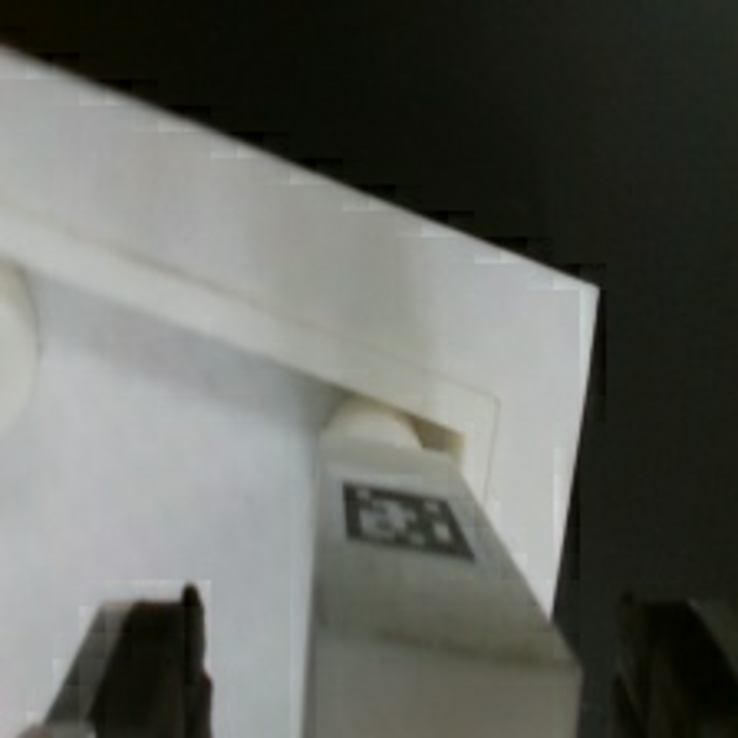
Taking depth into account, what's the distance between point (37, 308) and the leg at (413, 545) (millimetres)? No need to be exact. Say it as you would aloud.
one hundred twenty-five millimetres
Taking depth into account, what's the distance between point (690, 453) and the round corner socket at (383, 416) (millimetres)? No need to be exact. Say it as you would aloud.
ninety-nine millimetres
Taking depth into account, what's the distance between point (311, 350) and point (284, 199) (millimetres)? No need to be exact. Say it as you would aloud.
twenty-one millimetres
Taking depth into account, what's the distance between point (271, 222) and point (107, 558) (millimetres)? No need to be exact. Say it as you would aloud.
eighty-two millimetres
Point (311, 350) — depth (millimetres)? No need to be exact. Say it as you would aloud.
one hundred twenty-five millimetres
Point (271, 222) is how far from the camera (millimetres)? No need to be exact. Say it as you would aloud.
one hundred twenty-two millimetres
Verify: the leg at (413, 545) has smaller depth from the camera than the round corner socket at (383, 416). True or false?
true
